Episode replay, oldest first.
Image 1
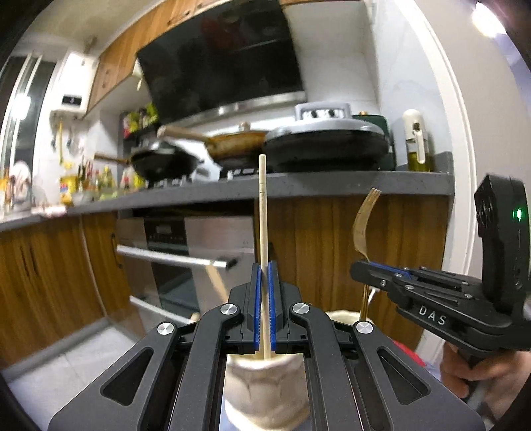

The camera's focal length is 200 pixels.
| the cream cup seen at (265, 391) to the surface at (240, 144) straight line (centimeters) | 64.5 |
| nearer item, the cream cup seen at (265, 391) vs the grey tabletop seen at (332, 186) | cream cup |
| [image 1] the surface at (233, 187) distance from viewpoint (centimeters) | 42.6 |
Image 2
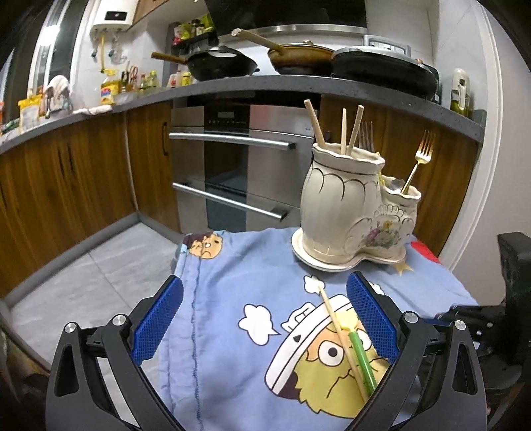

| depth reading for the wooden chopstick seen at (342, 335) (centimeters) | 17.4 |
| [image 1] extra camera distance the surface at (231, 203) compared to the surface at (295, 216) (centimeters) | 8.2 |
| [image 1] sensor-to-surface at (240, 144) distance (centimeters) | 63.2 |
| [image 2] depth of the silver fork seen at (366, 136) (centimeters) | 41.9 |
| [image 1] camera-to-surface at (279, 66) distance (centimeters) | 75.4 |
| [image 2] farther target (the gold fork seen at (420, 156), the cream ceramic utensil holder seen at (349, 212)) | gold fork |
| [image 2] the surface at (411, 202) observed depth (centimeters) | 20.7 |
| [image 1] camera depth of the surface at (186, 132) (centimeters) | 53.0 |
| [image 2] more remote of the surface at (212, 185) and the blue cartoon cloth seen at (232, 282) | surface at (212, 185) |
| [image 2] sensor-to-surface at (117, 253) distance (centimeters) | 93.0 |
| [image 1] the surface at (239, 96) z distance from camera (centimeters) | 90.6 |
